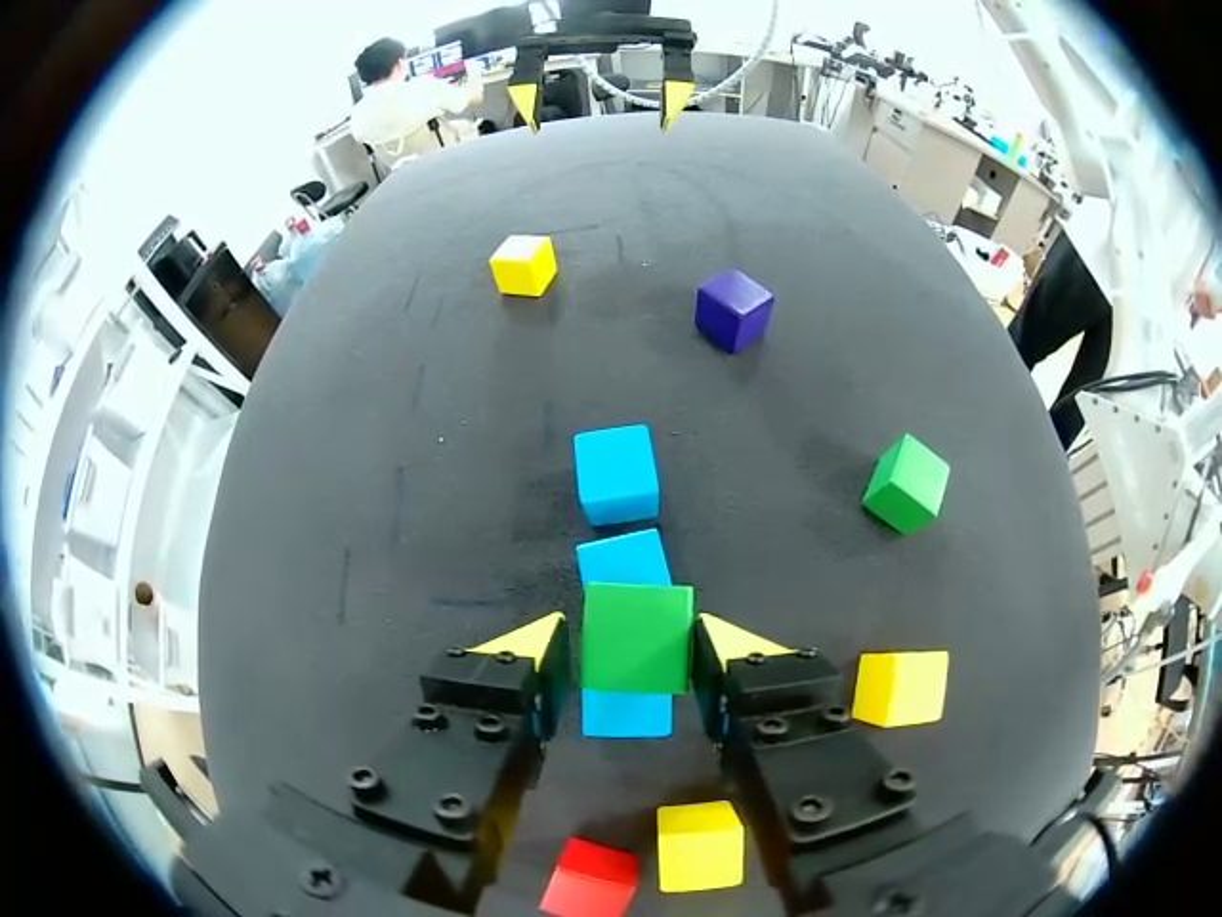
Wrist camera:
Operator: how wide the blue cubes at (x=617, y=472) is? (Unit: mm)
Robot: about 30 millimetres
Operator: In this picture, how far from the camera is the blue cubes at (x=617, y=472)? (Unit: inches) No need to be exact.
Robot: about 6 inches
